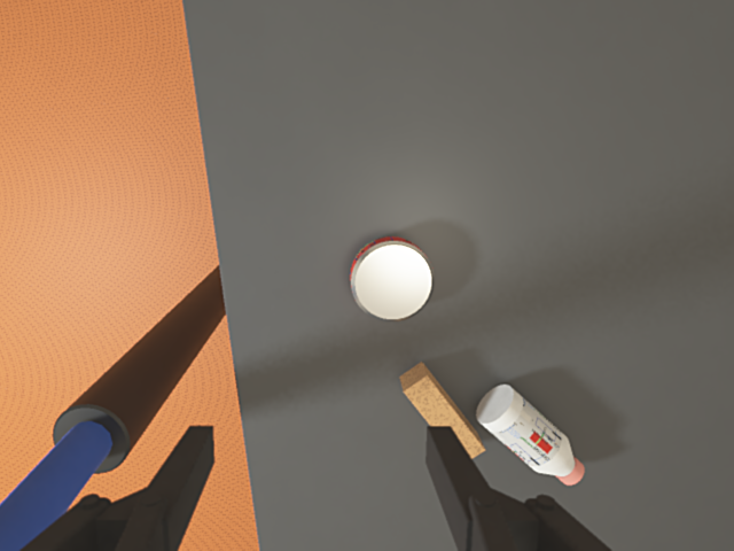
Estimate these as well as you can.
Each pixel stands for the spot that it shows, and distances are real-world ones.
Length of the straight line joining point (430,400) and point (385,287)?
approximately 5 in
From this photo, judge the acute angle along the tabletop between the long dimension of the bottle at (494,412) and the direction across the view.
approximately 43°
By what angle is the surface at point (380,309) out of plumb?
approximately 89°
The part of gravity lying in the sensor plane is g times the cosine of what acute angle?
approximately 76°
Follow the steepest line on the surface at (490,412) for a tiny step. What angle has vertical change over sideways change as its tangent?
approximately 90°
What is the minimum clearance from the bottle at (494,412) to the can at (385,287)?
approximately 5 in
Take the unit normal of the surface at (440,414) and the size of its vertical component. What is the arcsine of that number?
approximately 90°
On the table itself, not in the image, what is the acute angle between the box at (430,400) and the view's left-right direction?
approximately 53°
